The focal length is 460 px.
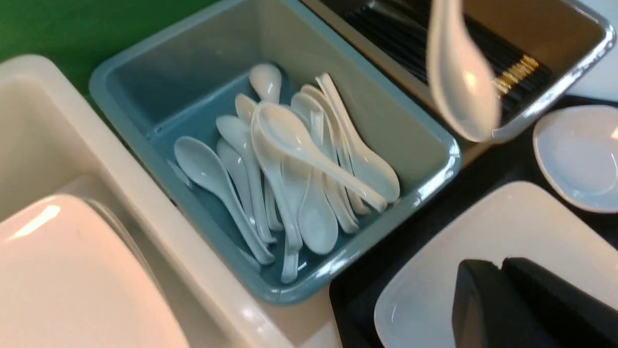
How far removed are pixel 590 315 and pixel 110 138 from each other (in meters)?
0.33

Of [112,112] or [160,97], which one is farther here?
[160,97]

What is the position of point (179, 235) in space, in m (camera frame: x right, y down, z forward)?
(-0.088, 0.042, 0.312)

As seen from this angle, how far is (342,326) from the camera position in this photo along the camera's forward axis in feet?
1.32

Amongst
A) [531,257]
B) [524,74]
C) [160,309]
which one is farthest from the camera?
[524,74]

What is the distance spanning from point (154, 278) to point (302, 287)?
14.1 cm

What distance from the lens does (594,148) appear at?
0.50m

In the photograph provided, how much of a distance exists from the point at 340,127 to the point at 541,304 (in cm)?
39.8

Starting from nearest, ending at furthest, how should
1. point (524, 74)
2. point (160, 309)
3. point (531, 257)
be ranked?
1. point (160, 309)
2. point (531, 257)
3. point (524, 74)

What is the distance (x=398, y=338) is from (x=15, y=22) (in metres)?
0.40

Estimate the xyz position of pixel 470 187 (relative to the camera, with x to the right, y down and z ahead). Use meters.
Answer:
(0.168, 0.014, 0.476)

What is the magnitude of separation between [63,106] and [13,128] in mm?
72

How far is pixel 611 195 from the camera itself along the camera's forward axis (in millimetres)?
464

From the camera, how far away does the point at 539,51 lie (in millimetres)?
539

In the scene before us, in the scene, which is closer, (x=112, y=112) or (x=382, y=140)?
(x=112, y=112)

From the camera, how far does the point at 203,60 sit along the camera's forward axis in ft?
1.61

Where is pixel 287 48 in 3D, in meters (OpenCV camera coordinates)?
(-0.025, -0.142, 0.520)

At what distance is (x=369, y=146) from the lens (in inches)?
19.36

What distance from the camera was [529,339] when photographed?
0.277 ft

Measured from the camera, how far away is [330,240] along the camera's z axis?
436mm

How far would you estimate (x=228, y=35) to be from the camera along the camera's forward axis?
0.49 m

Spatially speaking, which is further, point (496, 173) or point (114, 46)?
point (496, 173)

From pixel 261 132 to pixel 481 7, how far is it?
32.8 centimetres
